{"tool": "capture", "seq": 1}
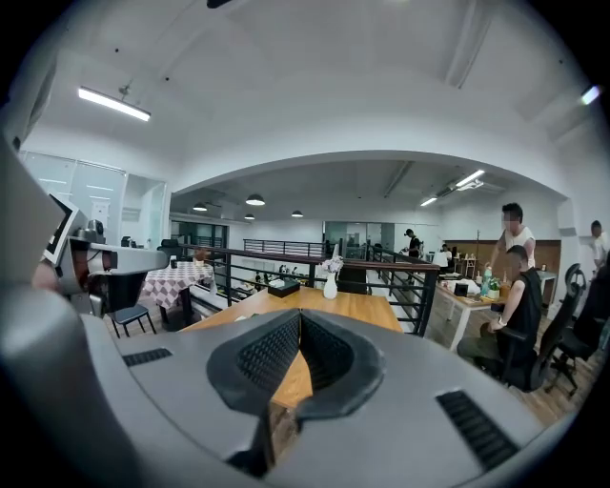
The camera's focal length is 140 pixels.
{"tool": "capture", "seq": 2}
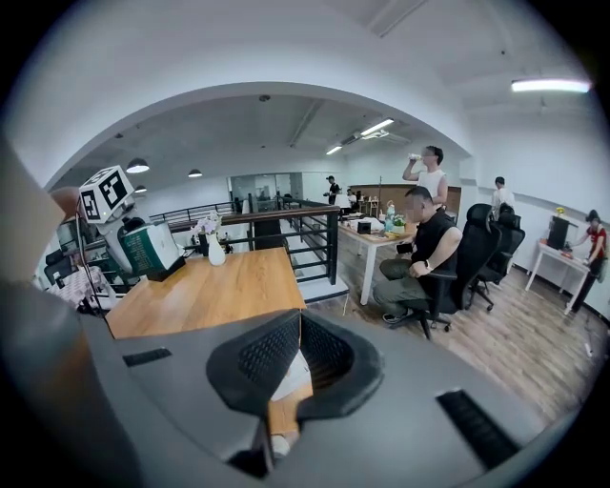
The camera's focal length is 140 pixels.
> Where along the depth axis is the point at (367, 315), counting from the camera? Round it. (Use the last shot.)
1.3 metres.
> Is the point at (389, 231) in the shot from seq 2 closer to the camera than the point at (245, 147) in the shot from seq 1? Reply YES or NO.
YES.
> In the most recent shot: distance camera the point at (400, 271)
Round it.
1.1 metres.
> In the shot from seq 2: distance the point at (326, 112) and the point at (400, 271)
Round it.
4.4 metres.
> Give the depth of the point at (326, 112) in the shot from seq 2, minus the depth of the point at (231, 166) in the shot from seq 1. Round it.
1.3 metres.
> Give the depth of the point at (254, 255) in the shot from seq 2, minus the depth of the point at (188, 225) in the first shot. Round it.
-5.0 metres.
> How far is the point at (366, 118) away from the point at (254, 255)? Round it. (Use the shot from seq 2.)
5.0 metres.
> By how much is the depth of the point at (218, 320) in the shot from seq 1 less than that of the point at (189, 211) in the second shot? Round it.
4.9 metres.
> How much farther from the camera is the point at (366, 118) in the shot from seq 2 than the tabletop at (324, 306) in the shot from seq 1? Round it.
2.4 metres.
